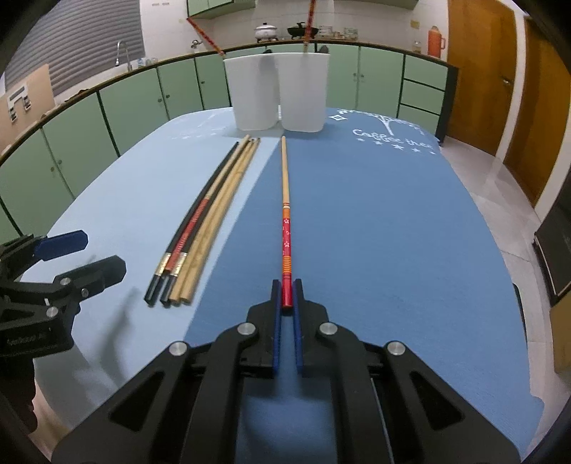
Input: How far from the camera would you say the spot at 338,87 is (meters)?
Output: about 1.529 m
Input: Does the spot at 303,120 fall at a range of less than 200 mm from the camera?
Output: no
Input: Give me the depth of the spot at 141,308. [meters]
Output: about 0.119 m
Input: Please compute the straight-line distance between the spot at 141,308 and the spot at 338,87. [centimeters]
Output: about 198.9 cm
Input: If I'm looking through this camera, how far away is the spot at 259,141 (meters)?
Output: about 0.277 m
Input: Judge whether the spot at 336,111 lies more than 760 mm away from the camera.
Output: no
